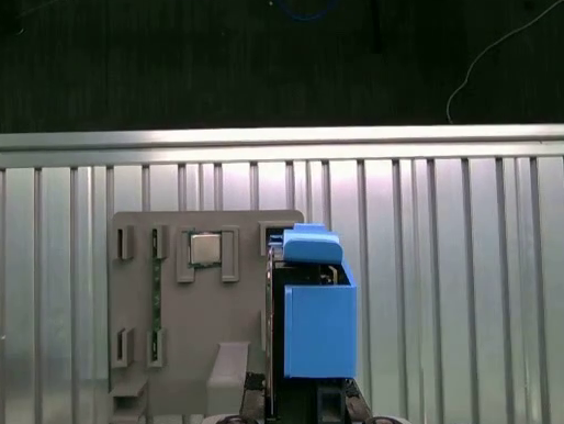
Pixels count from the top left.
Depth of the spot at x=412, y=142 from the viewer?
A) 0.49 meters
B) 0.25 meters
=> A
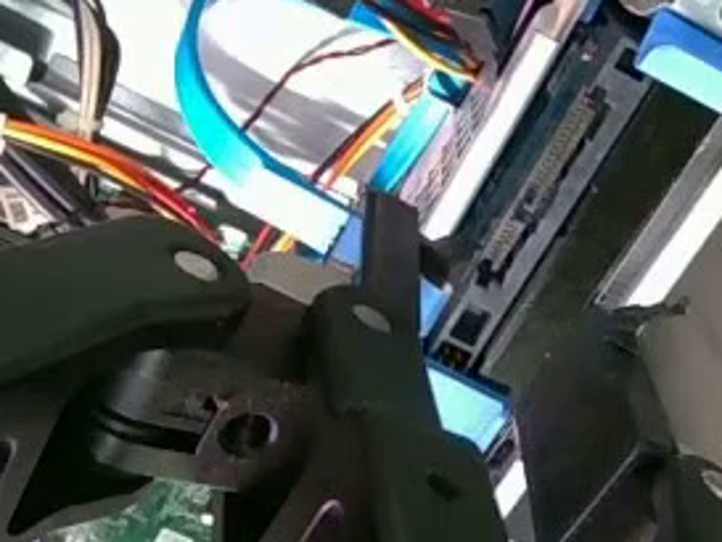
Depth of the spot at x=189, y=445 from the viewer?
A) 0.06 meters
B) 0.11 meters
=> B
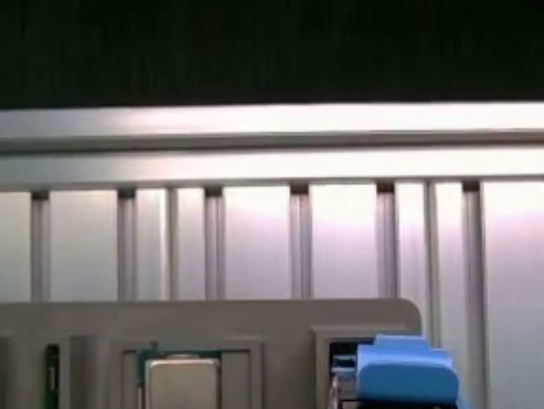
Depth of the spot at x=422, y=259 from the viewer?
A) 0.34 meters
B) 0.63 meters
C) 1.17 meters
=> A
